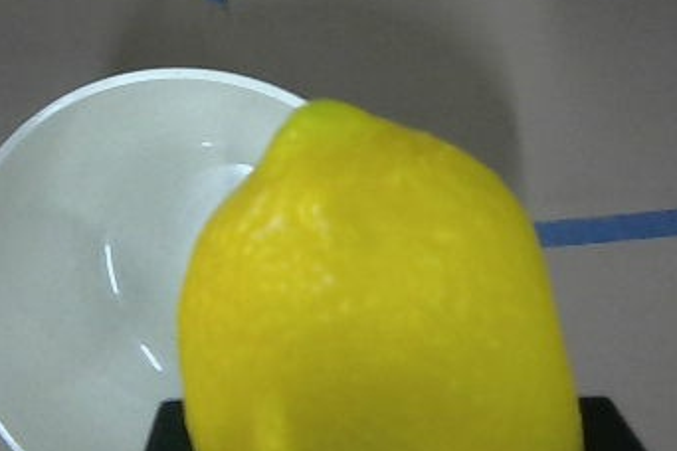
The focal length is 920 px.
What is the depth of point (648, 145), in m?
0.324
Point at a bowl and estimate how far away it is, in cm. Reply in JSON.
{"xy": [86, 212], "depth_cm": 32.9}
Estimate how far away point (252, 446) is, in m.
0.128
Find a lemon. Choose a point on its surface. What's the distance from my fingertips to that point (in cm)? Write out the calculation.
Where the fingertips would meet: at (384, 444), depth ≈ 16.0 cm
Lemon: at (385, 418), depth ≈ 12.5 cm
Ahead = object depth − fingertip depth = 12.5 − 16.0 = -3.5 cm
Right of the fingertips ≈ -0.3 cm
Down from the fingertips ≈ -1.6 cm
Straight-line distance = √(ahead² + right² + down²) = √((-3.5)² + (-0.3)² + (-1.6)²) = 3.9 cm
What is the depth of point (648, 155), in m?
0.324
